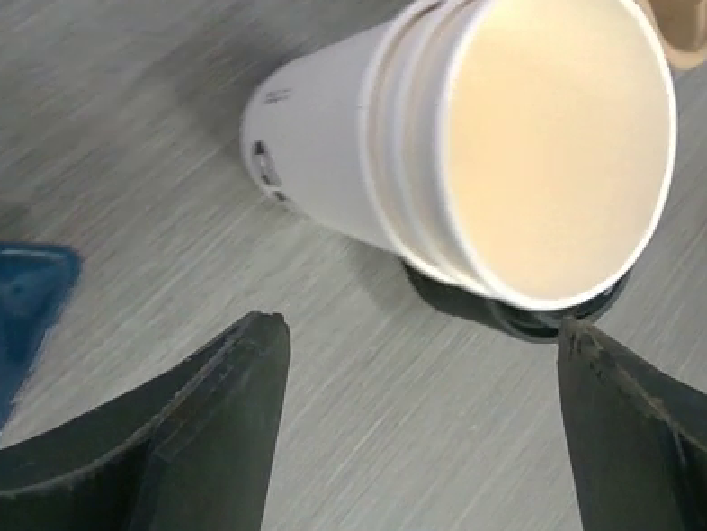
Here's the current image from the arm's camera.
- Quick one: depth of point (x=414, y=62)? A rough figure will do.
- The depth is 165mm.
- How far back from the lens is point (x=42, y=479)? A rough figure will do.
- 65mm or so.
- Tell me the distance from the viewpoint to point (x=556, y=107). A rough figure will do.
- Approximately 186mm.
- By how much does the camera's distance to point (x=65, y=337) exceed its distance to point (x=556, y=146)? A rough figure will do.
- Looks like 69mm.
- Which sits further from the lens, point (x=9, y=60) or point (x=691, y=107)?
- It would be point (x=691, y=107).
